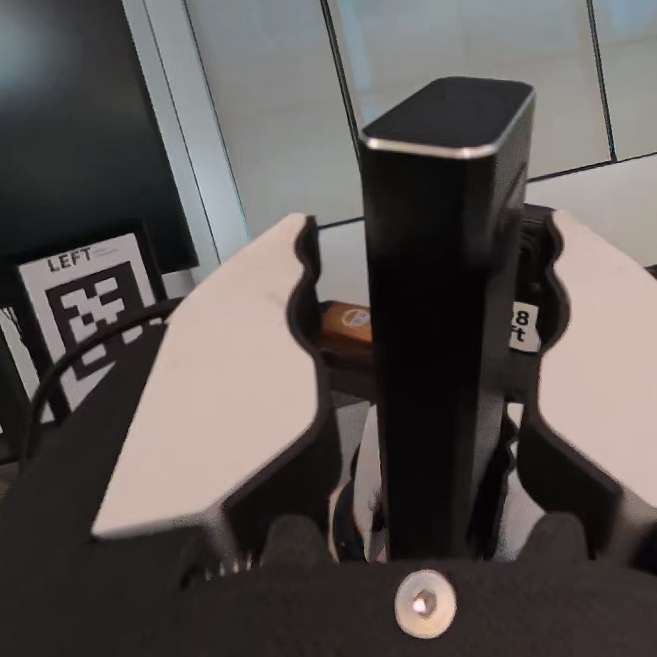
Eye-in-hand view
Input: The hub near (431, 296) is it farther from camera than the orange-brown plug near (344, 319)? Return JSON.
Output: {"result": false}
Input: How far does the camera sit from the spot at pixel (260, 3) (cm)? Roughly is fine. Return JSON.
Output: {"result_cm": 265}
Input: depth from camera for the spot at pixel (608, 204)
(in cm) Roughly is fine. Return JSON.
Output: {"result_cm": 283}
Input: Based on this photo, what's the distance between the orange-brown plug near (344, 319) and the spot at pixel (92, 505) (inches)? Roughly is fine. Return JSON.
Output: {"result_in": 9}
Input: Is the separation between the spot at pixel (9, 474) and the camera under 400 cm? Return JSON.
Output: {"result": true}
